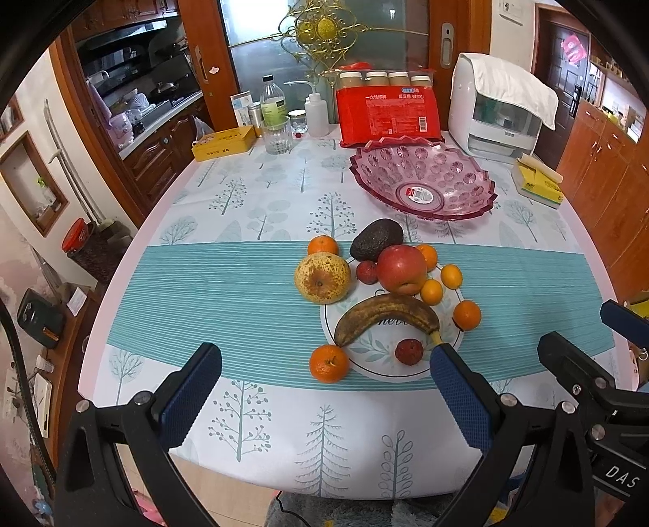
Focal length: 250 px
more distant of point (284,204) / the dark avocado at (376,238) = Point (284,204)
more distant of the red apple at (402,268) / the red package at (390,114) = The red package
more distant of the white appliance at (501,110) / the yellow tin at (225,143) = The yellow tin
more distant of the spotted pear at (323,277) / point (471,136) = Point (471,136)
